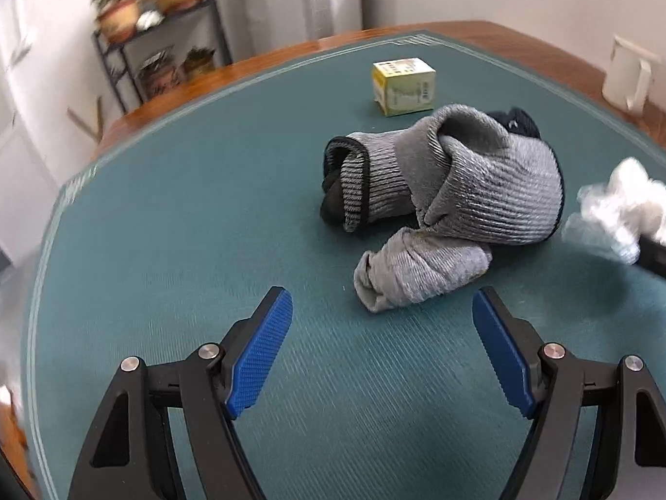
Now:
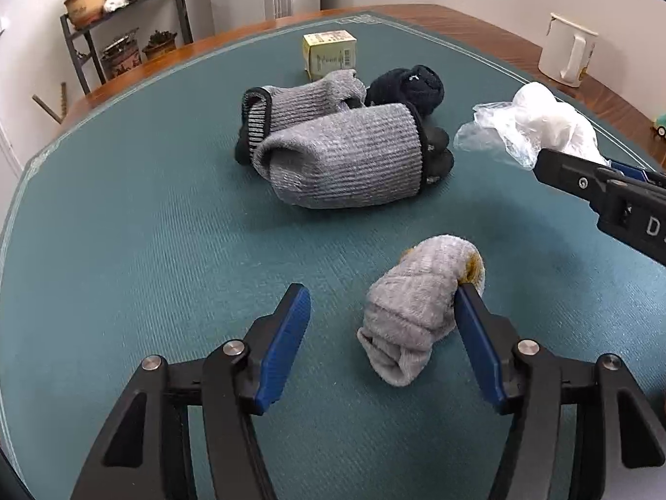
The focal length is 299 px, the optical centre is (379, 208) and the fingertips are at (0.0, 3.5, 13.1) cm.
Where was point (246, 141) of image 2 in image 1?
[339, 203]
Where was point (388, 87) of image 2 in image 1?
[492, 138]
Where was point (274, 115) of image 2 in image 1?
[372, 173]
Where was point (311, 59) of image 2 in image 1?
[387, 91]
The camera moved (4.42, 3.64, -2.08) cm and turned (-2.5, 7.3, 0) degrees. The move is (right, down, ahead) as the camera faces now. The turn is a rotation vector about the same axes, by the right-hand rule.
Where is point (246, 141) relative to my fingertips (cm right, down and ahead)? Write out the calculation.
Match in image 1: (339, 203)
Lens distortion: too large to triangulate
Depth by eye ≈ 18.4 cm
Right of the camera ≈ -9.0 cm
Down from the camera ≈ -4.6 cm
Offset = (right, down, depth) - fingertips = (-9.0, -4.6, 18.4) - (0.0, 3.5, 13.1) = (-9.0, -8.1, 5.3) cm
Between the fingers? no
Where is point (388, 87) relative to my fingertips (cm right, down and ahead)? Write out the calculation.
Match in image 1: (492, 138)
Lens distortion: too large to triangulate
Depth by eye ≈ 22.7 cm
Right of the camera ≈ 0.7 cm
Down from the camera ≈ -9.7 cm
Offset = (right, down, depth) - fingertips = (0.7, -9.7, 22.7) - (0.0, 3.5, 13.1) = (0.7, -13.2, 9.6) cm
Between the fingers? no
